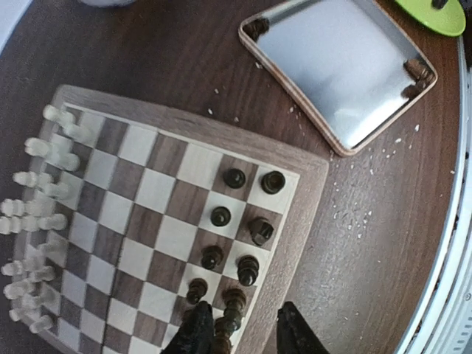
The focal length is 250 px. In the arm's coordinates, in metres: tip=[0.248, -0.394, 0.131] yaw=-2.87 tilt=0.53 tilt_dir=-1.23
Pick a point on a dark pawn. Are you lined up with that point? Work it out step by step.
Dark pawn: pixel (248, 265)
Going straight down, the gripper lands at: (249, 277)
Offset right in the picture ≈ -0.002 m
Offset up in the picture ≈ 0.005 m
Picture right, in the arm's axes = (cos(yaw), sin(yaw)) = (cos(-2.87), sin(-2.87)) = (-0.963, -0.268)
Picture up, in the arm's axes = (-sin(yaw), cos(yaw)) = (0.268, -0.963)
Move = offset right · picture right + offset up · picture up = -0.002 · (-0.963, -0.268) + 0.005 · (0.268, -0.963) = (0.003, -0.004) m
Goal = tip + move = (0.248, -0.394) + (0.003, -0.004) = (0.251, -0.398) m
Length of the move = √(0.003² + (-0.004)²) = 0.005 m
Lined up (within 0.02 m)? 0.005 < 0.02, so yes
